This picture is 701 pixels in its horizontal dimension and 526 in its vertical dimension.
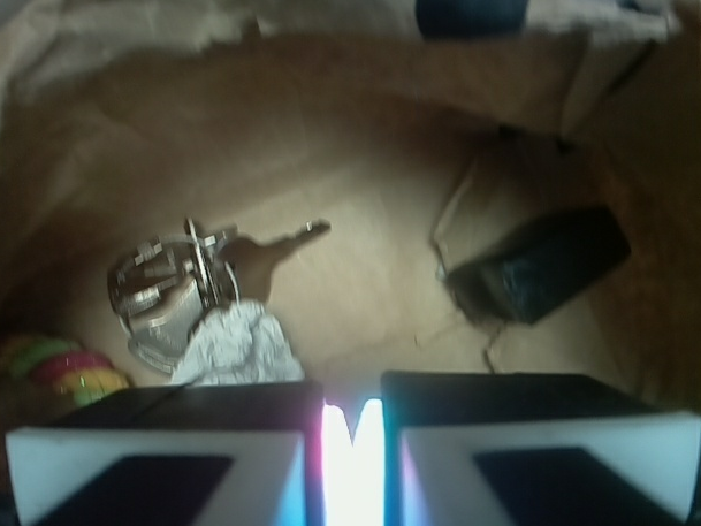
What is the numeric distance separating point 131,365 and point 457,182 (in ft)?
0.506

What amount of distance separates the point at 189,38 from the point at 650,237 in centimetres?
17.5

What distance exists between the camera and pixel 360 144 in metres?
0.161

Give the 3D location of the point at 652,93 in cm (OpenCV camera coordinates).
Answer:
(5.8, -3.2, 6.9)

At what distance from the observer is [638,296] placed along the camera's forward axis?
0.513 ft

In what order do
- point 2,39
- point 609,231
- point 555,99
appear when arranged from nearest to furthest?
point 2,39, point 555,99, point 609,231

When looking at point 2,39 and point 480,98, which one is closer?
point 2,39

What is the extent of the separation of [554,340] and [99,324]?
0.188 m

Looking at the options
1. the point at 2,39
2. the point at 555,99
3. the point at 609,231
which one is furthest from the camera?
the point at 609,231

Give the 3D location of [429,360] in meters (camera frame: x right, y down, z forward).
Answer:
(0.033, 0.041, 0.159)

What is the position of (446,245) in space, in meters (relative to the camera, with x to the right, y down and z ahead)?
(0.041, -0.007, 0.165)

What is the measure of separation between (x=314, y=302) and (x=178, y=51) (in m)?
0.102

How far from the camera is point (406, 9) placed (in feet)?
0.207

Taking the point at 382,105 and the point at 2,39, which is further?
the point at 382,105

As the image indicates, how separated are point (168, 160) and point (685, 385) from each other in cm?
21.5

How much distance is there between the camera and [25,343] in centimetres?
12.8

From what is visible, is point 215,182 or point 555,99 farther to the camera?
point 215,182

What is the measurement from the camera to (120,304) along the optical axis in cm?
14.2

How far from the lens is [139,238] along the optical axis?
145 mm

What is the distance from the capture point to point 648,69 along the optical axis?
6.4 centimetres

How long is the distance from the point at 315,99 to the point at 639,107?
103 millimetres

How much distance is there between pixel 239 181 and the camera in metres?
0.153

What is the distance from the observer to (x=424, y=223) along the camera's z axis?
6.51 inches
